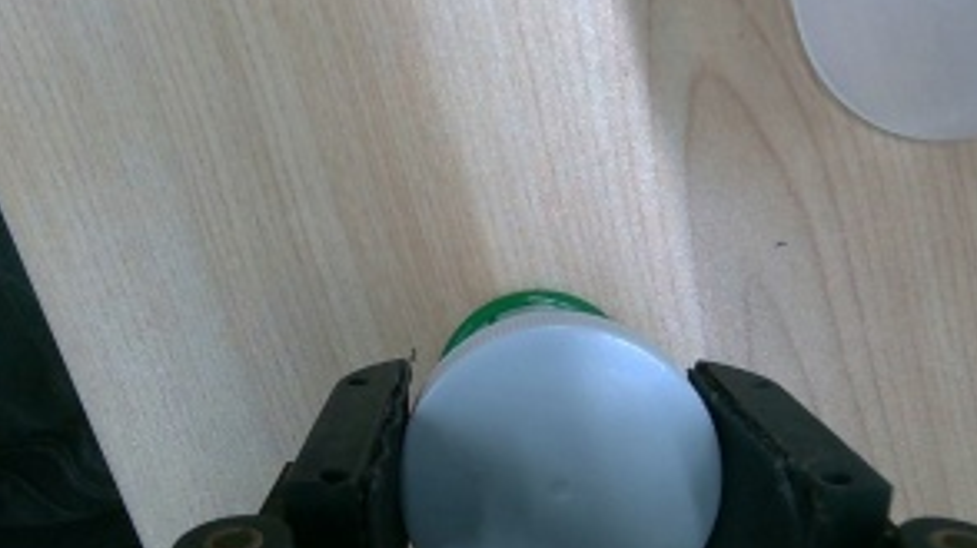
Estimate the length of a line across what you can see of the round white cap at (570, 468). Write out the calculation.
True size: about 3.8 cm
Endpoints: (403, 468), (719, 468)
Size in the image = 719 - 403 = 316 px
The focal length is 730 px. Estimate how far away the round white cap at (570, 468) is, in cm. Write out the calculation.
Distance from the camera = focal length * true size / size in the image = 730 * 3.8 / 316 = 8.8 cm
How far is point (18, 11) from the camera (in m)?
0.130
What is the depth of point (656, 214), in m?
0.134
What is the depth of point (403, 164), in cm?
13.4
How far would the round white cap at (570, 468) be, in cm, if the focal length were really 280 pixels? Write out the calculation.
Distance from the camera = focal length * true size / size in the image = 280 * 3.8 / 316 = 3.4 cm
